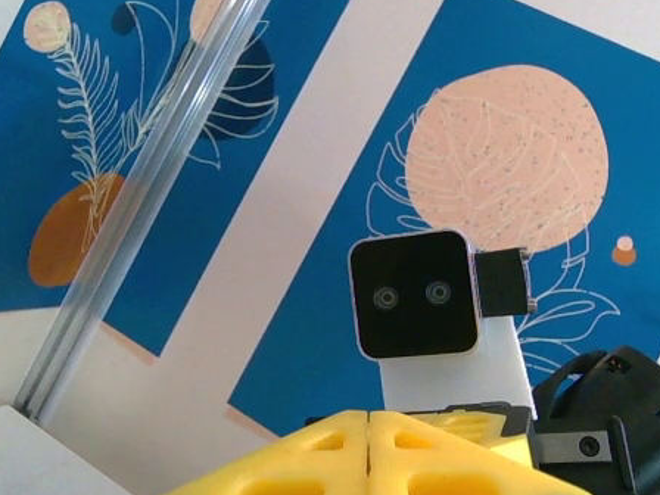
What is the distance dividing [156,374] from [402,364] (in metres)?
0.644

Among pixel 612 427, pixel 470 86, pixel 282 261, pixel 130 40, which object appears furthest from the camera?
pixel 282 261

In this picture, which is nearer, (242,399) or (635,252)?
(635,252)

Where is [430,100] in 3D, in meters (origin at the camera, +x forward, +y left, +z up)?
(0.711, -0.126, 0.183)

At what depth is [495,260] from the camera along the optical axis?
0.627 feet

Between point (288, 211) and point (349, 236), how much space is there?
0.088 metres

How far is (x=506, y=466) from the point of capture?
7.2cm

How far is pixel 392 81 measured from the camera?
723mm

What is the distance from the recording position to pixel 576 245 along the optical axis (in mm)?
660

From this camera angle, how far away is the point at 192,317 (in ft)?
2.531

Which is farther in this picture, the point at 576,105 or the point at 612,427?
the point at 576,105

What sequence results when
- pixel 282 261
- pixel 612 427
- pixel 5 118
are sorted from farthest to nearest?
pixel 282 261 → pixel 5 118 → pixel 612 427

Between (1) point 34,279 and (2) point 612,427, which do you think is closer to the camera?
(2) point 612,427

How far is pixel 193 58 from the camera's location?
2.464 ft

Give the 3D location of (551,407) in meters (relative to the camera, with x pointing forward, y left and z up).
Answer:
(0.249, -0.096, -0.069)

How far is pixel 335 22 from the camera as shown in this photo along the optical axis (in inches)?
29.33

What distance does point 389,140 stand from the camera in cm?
72.1

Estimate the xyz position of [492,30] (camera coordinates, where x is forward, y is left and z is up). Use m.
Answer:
(0.696, -0.201, 0.269)

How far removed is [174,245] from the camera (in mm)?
784

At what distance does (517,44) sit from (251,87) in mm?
346

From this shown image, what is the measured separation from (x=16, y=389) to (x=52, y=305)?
0.412 ft

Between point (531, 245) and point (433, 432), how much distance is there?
0.632 meters

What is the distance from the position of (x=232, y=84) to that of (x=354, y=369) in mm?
405
